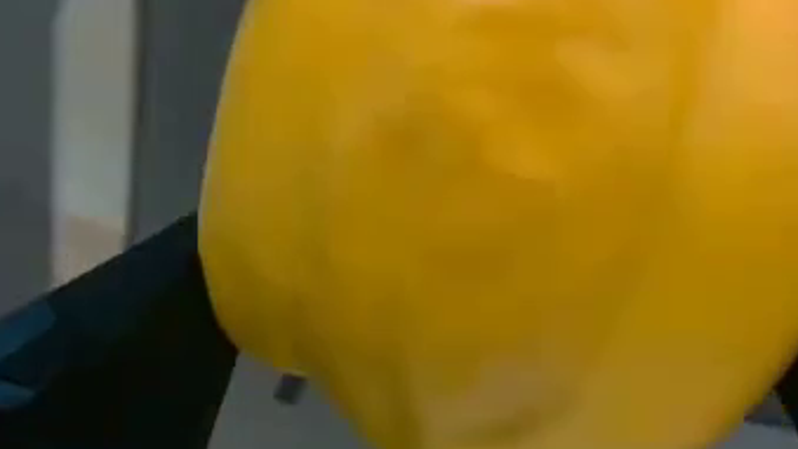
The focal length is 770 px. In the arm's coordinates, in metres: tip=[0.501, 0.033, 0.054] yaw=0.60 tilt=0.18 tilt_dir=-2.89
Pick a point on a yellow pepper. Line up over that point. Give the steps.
Yellow pepper: at (544, 156)
Where the gripper would land: (514, 241)
Offset right in the image ~ 0.005 m
Offset up in the image ~ 0.025 m
Image right, in the arm's axes = (cos(yaw), sin(yaw)) = (cos(0.60), sin(0.60)) = (0.825, 0.565)
Image up, in the arm's axes = (-sin(yaw), cos(yaw)) = (-0.565, 0.825)
Move = offset right * image right + offset up * image up = 0.005 * (0.825, 0.565) + 0.025 * (-0.565, 0.825) = (-0.010, 0.023) m
Goal = tip + move = (0.501, 0.033) + (-0.010, 0.023) = (0.491, 0.056) m
Distance to move = sqrt((-0.010)**2 + 0.023**2) = 0.025 m
Already lined up (within 0.02 m)? 0.025 >= 0.02, so no
